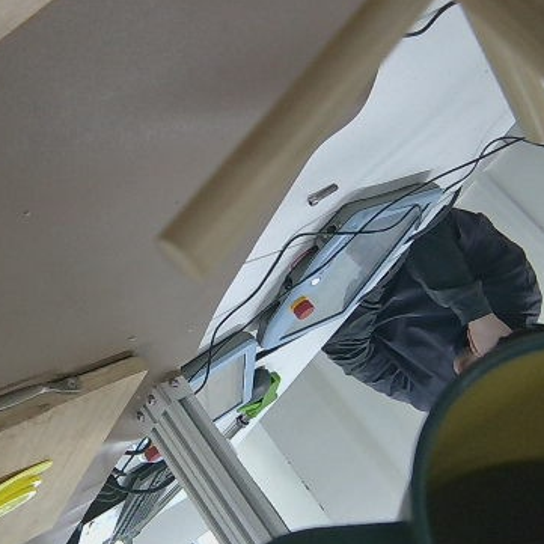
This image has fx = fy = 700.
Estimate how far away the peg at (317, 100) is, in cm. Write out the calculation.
Physical span: about 1.1 cm
Opposite edges: (294, 80), (343, 122)
Span in pixels = sqrt((343 - 294)^2 + (122 - 80)^2) = 65 px
Distance from the camera = focal length * physical span / span in pixels = 700 * 1.1 / 65 = 11.8 cm
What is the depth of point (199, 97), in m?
0.340
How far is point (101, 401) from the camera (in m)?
0.546
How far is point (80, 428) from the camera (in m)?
0.564
